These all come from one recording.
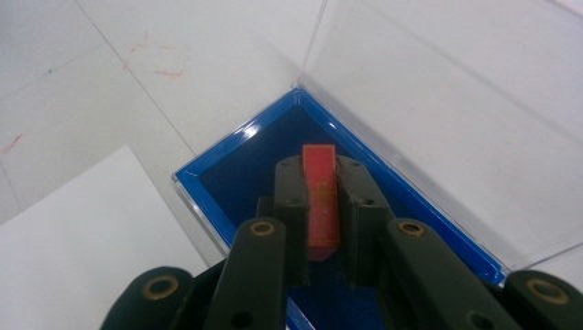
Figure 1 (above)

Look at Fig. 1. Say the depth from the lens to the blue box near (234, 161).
15.1 cm

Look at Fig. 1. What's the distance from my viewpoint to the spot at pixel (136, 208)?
15.9 cm

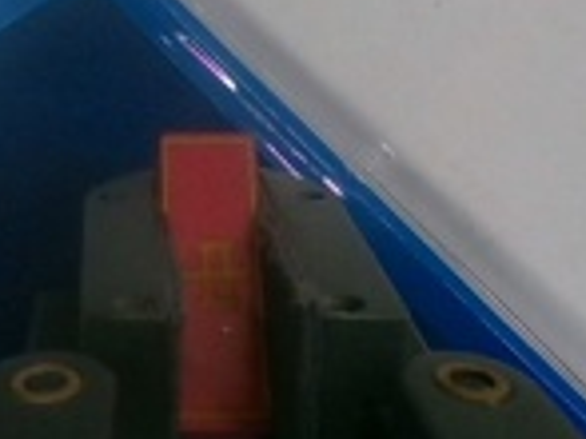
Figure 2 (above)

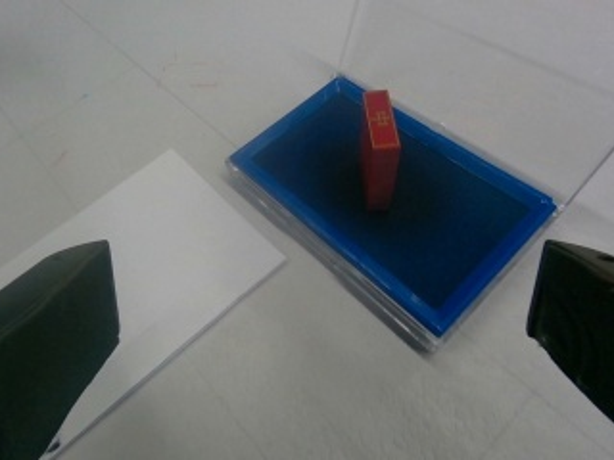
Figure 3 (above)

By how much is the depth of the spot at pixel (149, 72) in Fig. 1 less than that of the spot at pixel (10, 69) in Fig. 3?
9.9 cm

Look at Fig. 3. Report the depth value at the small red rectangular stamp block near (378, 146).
15.7 cm

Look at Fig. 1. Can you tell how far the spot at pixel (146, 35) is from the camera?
21.4 cm

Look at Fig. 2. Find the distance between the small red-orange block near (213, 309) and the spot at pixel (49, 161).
5.4 cm

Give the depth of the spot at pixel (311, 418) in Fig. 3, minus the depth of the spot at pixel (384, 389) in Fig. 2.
8.5 cm

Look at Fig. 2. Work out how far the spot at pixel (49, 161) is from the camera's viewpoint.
13.3 cm

